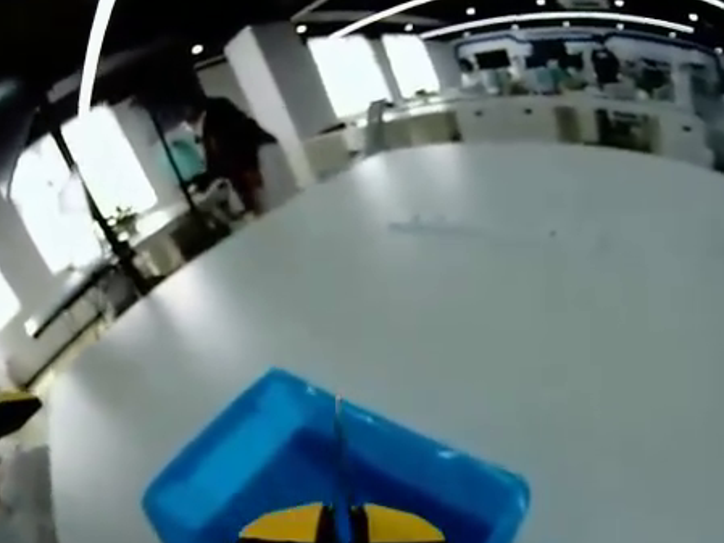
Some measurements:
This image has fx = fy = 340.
Relative to the surface at (510,237), how far back does the surface at (195,158) sit?
A) 124 centimetres B) 243 centimetres C) 63 centimetres
A) 124 centimetres
Looking at this photo, what's the depth of the surface at (478,108)?
A) 223 centimetres B) 402 centimetres
A) 223 centimetres
Tell me if the surface at (260,276) is beyond 100 centimetres from the camera.
A) Yes B) No
B) No
Give me the direct distance from the surface at (153,113) to the surface at (502,128).
A) 217 centimetres B) 475 centimetres
A) 217 centimetres
Check whether the distance from the camera to the surface at (478,197) exceeds 100 centimetres.
A) Yes B) No
B) No
Of the surface at (502,128) and the surface at (153,113), which lies nearer to the camera?
A) the surface at (502,128) B) the surface at (153,113)
B) the surface at (153,113)
